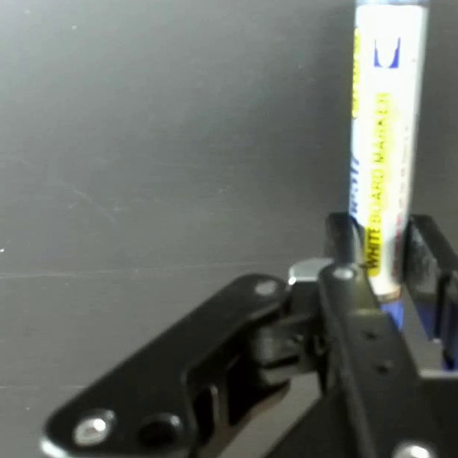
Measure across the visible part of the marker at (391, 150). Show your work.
Physical span ≈ 1.8 cm
Edges: (351, 147), (414, 152)
Apparent span = √((414 − 351)² + (152 − 147)²) = 63 px
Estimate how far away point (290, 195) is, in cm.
19.9
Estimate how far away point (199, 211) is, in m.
0.202
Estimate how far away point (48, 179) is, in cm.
19.9
